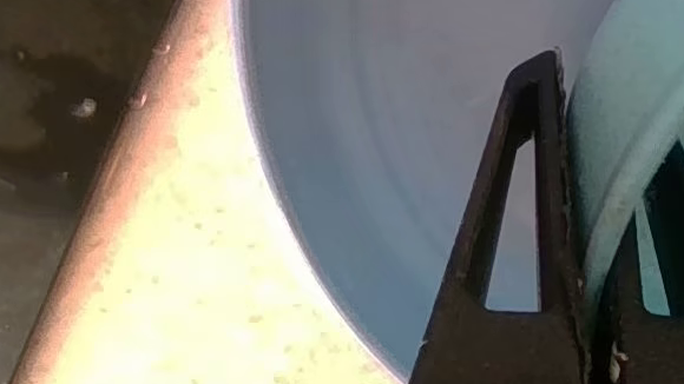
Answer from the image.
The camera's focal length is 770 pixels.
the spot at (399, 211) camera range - 16.4cm
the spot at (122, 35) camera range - 16.7cm
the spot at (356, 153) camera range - 15.9cm
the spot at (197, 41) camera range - 16.6cm
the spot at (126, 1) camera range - 16.4cm
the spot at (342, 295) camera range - 16.7cm
